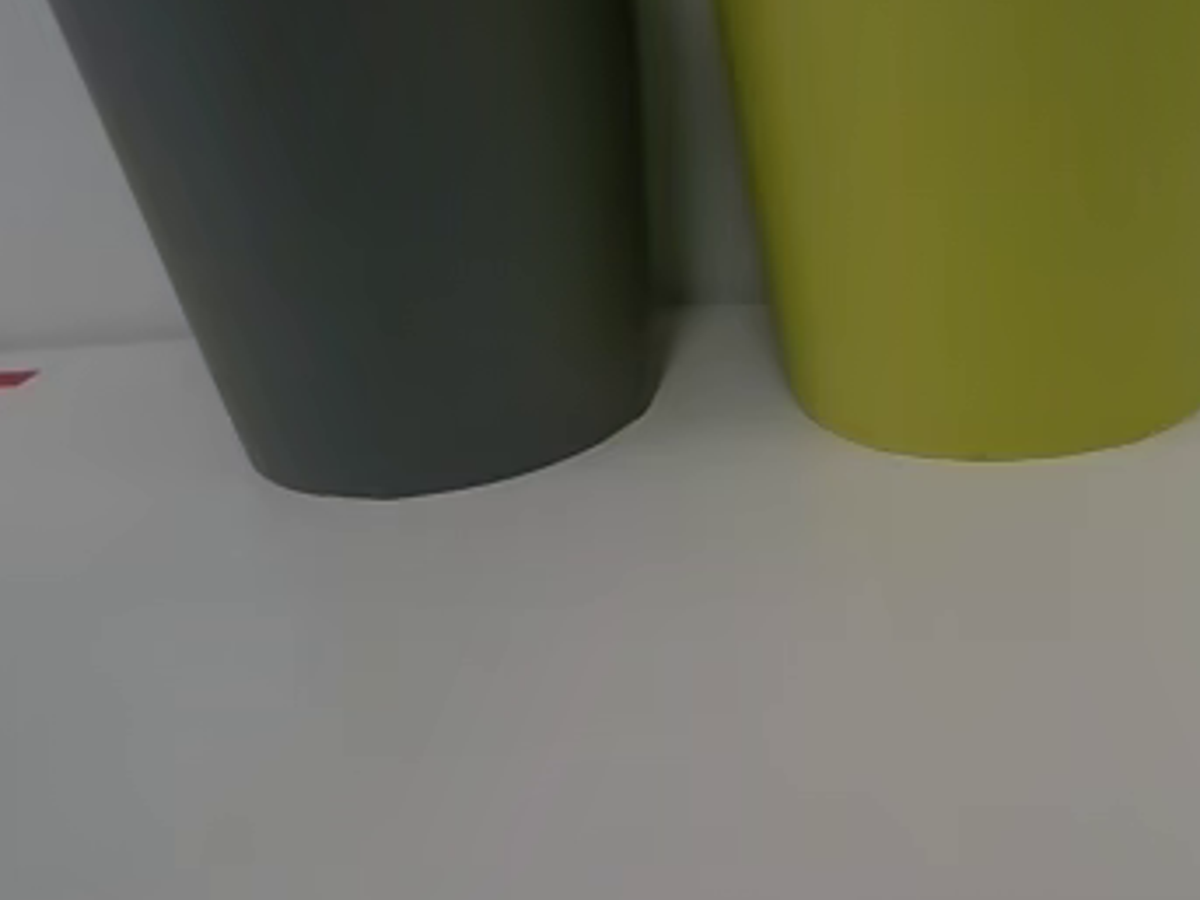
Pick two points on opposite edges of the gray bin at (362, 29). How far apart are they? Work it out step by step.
Real size ≈ 16.5 cm
Edges: (95, 99), (636, 65)
Apparent size = sqrt((636 - 95)^2 + (99 - 65)^2) = 542 px
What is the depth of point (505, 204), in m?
0.421
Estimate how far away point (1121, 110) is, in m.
0.381
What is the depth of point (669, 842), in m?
0.302
